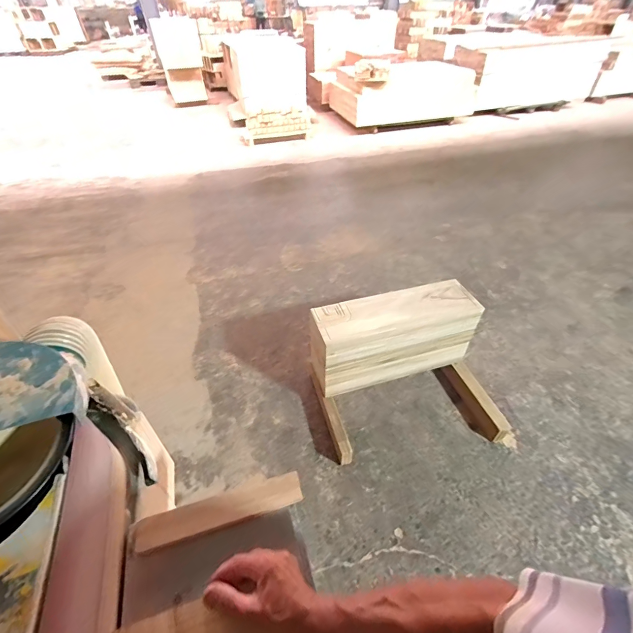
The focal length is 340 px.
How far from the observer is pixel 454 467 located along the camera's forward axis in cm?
135.9

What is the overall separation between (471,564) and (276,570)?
1.042 m

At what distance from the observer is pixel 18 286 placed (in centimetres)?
207.4

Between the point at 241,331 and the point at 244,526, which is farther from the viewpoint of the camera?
the point at 241,331

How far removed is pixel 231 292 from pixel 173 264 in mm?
569

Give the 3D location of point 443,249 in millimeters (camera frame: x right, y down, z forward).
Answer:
(814, -426, 2175)

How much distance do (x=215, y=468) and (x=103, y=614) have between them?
1.044 m

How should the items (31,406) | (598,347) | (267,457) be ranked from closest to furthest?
(31,406), (267,457), (598,347)

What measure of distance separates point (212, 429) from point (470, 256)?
1806mm

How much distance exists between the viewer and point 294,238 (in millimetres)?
2549

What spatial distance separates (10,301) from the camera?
205.8 cm

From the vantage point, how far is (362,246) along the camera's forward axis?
244.6 centimetres

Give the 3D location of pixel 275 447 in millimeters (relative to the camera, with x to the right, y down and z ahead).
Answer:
(-175, 566, 1469)

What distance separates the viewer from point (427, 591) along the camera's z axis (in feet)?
1.197

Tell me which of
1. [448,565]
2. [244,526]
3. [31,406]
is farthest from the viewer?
[448,565]

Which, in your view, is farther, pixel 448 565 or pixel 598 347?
pixel 598 347

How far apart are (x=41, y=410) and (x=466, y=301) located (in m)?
1.379

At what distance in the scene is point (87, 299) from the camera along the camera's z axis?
7.310 feet

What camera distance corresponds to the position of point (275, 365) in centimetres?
178.9

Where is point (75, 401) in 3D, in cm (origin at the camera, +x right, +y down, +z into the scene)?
(-30.1, 10.6, 42.4)

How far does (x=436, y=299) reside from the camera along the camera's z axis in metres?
1.430

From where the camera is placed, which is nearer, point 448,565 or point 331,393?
point 448,565

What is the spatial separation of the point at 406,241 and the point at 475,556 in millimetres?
1783
